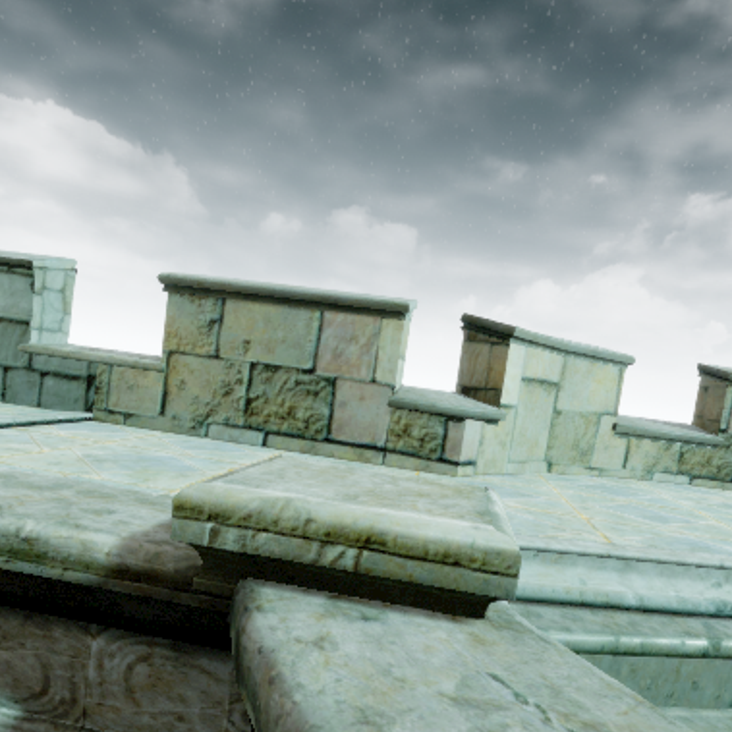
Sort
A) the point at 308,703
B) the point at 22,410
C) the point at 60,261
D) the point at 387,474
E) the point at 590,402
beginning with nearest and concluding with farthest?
the point at 308,703 < the point at 387,474 < the point at 22,410 < the point at 60,261 < the point at 590,402

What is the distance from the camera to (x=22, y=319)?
6114 mm

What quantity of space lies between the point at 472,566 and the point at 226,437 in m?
4.47

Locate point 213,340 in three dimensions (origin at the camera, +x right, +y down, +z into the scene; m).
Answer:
(-1.41, -0.19, 5.83)

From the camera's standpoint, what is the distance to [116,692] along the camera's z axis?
1.99m

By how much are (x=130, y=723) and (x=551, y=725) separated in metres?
1.53

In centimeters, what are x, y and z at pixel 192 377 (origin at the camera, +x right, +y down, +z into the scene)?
(-162, 15, 584)

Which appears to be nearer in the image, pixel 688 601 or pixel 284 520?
pixel 284 520

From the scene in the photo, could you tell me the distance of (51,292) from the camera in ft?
20.9

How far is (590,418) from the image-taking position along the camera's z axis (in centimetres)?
695

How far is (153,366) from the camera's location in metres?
5.88

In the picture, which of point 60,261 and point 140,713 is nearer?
point 140,713

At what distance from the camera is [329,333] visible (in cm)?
566

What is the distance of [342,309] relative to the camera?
222 inches

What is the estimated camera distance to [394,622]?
5.08ft

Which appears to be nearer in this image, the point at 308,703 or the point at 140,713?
the point at 308,703

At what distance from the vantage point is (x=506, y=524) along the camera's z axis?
5.91ft

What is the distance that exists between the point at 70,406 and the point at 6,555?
4442mm

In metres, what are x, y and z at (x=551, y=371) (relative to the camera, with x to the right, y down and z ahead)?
(1.96, 0.10, 6.54)

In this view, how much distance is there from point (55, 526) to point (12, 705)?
729 mm

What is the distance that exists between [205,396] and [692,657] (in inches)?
177

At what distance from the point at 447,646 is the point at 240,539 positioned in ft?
2.08

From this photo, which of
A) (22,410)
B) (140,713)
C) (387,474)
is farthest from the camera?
(22,410)
